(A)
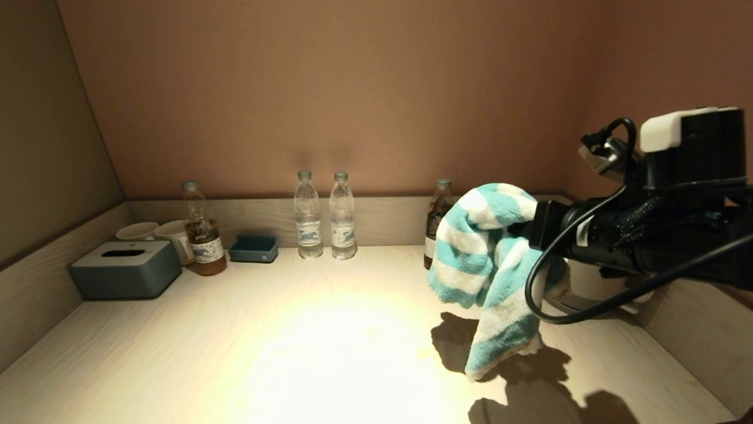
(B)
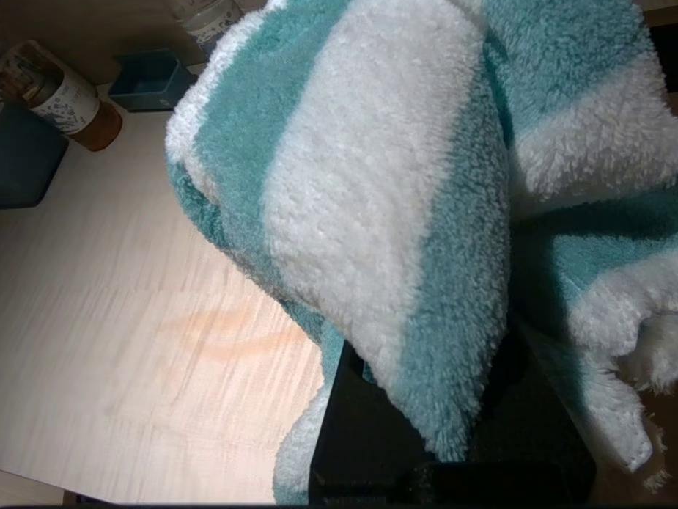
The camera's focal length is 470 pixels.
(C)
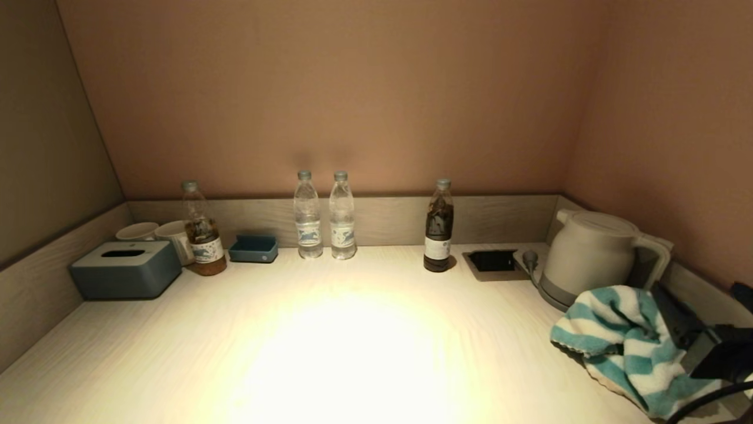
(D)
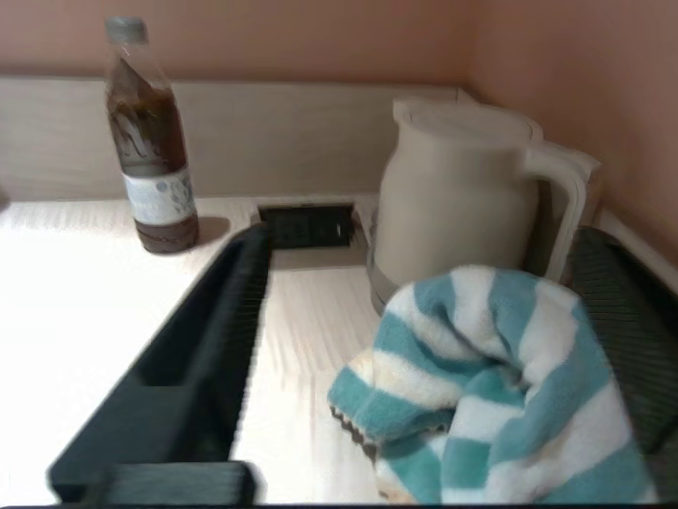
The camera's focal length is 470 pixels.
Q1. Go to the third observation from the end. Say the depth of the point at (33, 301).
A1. About 610mm from the camera.

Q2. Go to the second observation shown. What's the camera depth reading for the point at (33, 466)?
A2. Approximately 496mm.

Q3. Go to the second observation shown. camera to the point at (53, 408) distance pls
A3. The point at (53, 408) sits about 516mm away.

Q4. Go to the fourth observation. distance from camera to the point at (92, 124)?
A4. 583mm or so.

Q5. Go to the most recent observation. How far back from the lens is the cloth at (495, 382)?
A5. Looks like 302mm.

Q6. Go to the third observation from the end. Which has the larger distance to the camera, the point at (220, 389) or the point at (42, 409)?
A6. I think the point at (42, 409).

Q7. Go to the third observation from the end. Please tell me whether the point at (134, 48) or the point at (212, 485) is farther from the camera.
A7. Probably the point at (134, 48).

